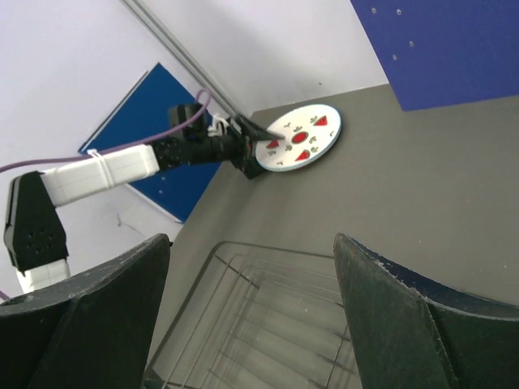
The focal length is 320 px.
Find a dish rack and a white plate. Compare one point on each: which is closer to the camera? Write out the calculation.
Dish rack: at (260, 322), depth ≈ 50.7 cm
White plate: at (310, 127), depth ≈ 72.7 cm
Compare the depths: 50.7 < 72.7
Answer: dish rack
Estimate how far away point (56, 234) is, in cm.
45.1
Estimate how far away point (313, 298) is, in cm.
47.4
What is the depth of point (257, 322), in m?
0.512
